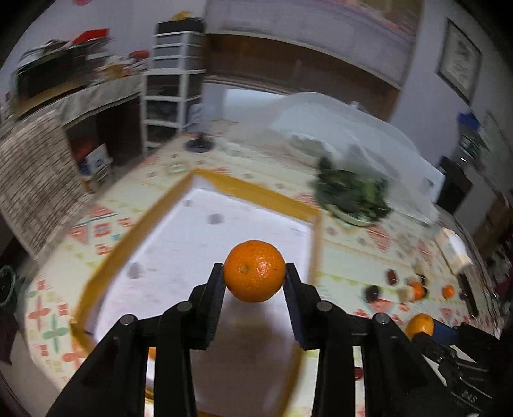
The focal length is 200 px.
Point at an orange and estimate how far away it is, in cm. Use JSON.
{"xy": [253, 269], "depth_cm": 10.0}
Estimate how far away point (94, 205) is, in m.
0.268
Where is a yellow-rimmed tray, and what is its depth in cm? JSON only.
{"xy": [239, 336], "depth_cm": 18.6}
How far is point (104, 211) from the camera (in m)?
0.266
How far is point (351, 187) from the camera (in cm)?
35.9
